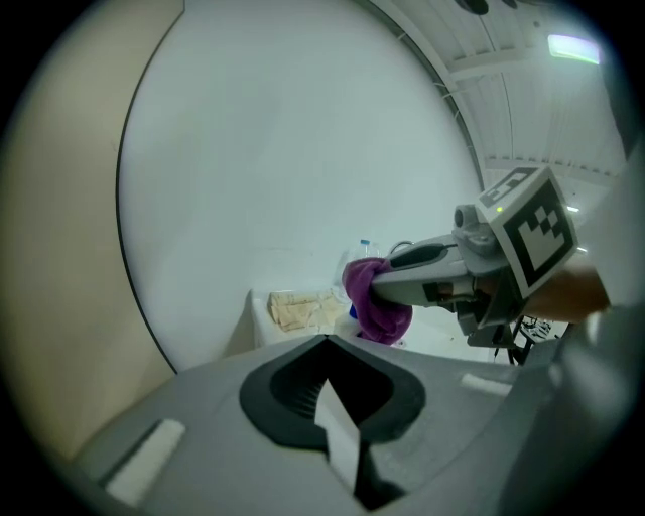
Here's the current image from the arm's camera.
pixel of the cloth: (379, 301)
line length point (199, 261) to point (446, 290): 0.465 m
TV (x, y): no TV in view
